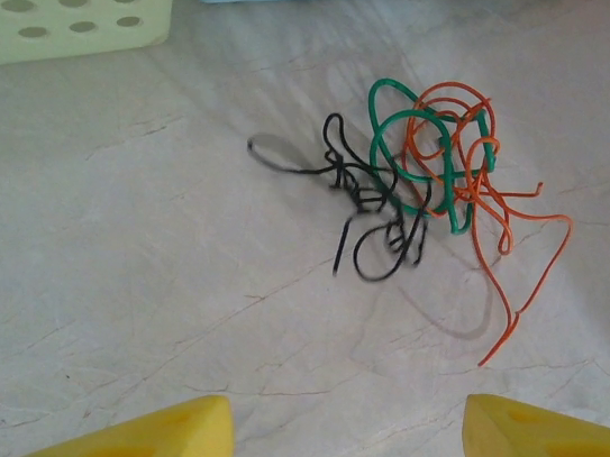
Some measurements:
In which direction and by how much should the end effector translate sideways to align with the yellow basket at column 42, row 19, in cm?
left 9.4
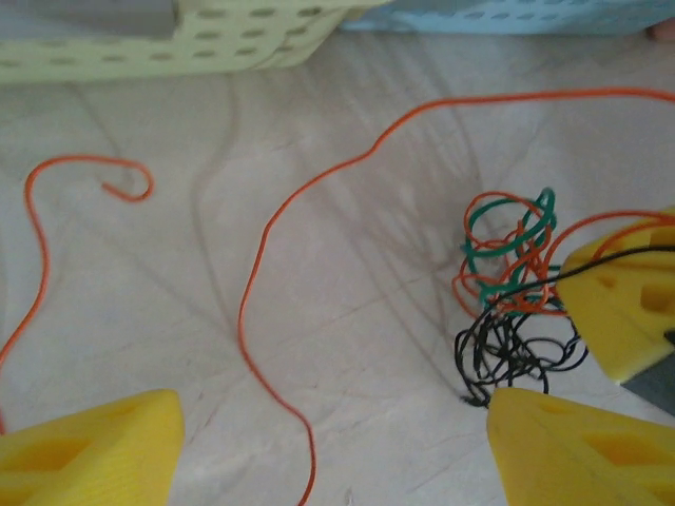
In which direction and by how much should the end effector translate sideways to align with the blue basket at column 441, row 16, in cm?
right 4.7
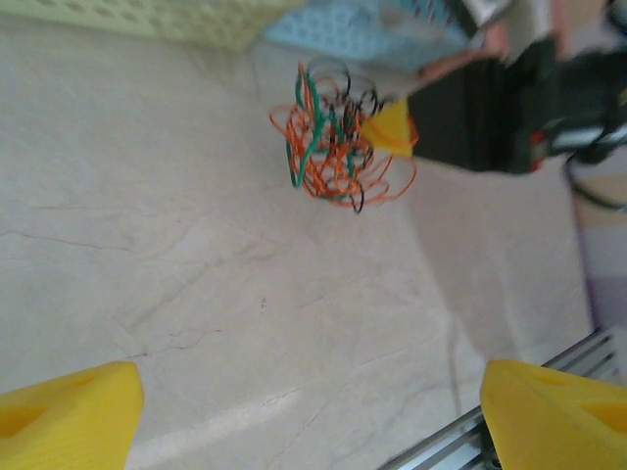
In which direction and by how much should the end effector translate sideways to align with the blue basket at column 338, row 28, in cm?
right 2.4
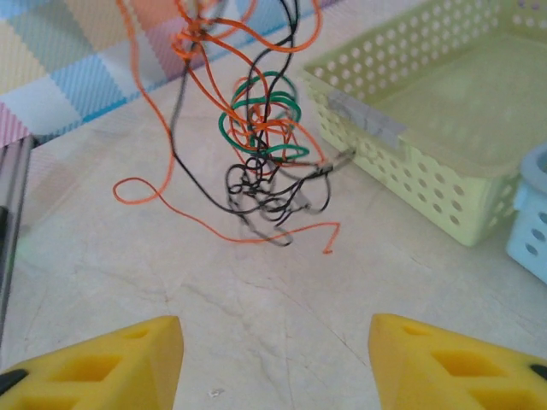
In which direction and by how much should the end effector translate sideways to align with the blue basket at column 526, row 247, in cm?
right 15.5
